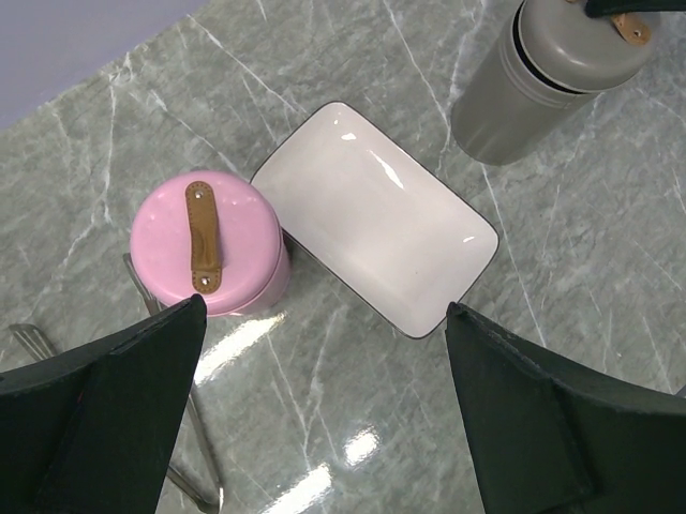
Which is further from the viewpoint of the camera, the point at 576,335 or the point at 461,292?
the point at 576,335

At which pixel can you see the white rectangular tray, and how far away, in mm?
(376, 225), 462 mm

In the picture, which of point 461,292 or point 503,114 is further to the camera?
point 461,292

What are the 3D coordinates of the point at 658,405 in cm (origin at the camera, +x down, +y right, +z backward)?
(2.3, 4.9, -6.4)

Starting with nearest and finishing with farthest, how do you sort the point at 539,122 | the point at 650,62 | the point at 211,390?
the point at 539,122 → the point at 211,390 → the point at 650,62

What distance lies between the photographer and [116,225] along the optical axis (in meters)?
0.458

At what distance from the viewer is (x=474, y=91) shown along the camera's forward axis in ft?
1.407

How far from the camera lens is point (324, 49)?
506 mm

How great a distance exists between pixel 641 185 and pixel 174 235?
0.532 m

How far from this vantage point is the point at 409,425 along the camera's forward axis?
44.6 cm

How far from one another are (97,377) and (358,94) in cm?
47.6

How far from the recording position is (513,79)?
36.0cm

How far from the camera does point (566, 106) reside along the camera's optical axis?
0.358 metres

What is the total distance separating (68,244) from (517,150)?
499 millimetres

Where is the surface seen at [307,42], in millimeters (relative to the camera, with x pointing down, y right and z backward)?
(-264, -42, -507)

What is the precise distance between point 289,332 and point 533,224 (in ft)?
1.006

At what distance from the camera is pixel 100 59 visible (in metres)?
0.477

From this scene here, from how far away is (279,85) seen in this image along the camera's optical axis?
49.6cm
